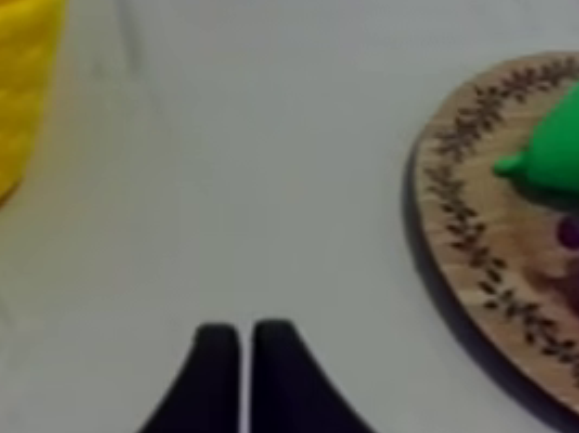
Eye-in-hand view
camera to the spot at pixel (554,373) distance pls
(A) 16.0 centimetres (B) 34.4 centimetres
(B) 34.4 centimetres
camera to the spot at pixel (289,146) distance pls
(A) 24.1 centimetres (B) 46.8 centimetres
(B) 46.8 centimetres
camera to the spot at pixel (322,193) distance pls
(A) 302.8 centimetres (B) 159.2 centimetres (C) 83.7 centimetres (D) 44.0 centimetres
(D) 44.0 centimetres
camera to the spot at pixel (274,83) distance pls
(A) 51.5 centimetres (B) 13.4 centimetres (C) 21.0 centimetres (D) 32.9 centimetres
(A) 51.5 centimetres
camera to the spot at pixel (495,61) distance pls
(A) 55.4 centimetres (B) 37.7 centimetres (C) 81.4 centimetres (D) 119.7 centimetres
(A) 55.4 centimetres
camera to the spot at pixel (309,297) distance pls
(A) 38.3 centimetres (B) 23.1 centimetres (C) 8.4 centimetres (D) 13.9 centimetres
(A) 38.3 centimetres
